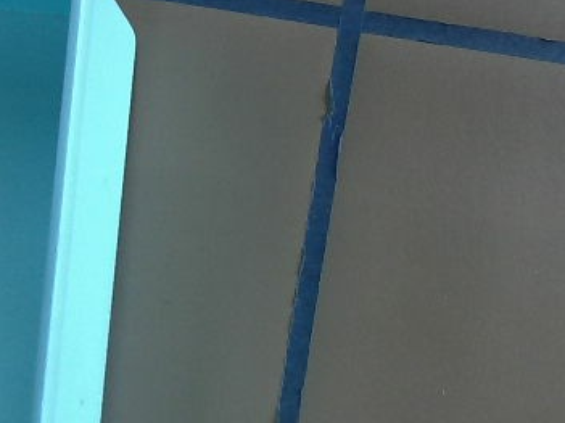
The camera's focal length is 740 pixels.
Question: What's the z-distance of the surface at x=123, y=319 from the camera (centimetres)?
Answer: 34.4 centimetres

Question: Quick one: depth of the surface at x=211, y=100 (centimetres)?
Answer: 33.8 centimetres

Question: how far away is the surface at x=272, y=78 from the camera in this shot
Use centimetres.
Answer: 33.7 centimetres

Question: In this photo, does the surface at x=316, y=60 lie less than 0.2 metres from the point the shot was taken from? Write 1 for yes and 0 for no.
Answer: 0

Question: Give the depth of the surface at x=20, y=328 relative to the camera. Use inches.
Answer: 13.5 inches

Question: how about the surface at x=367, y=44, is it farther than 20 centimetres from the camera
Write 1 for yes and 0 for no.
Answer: 1

